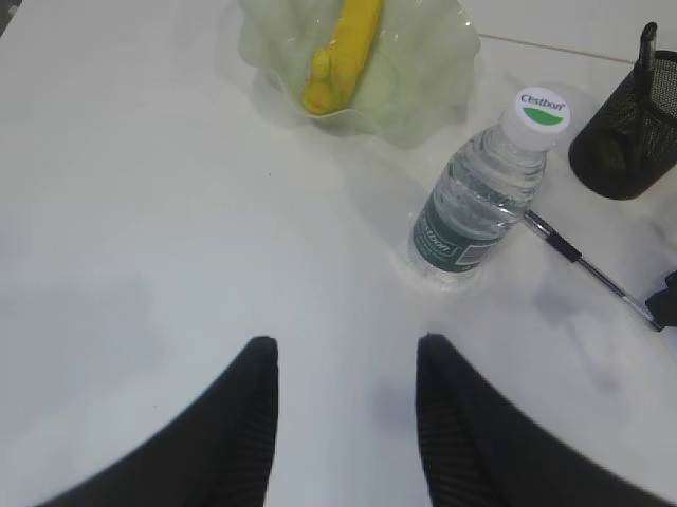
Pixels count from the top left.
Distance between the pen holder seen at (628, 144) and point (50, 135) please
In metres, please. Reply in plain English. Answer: approx 0.478 m
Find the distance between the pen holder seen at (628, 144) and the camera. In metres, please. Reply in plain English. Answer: It's about 0.434 m away.
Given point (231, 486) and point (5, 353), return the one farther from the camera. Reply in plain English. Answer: Point (5, 353) is deeper.
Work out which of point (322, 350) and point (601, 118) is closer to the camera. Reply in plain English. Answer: The nearer one is point (322, 350).
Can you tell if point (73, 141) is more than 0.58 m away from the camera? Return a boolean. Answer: False
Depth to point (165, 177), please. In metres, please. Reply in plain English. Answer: Somewhere near 0.429 m.
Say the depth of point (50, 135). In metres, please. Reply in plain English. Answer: It's 0.433 m away.
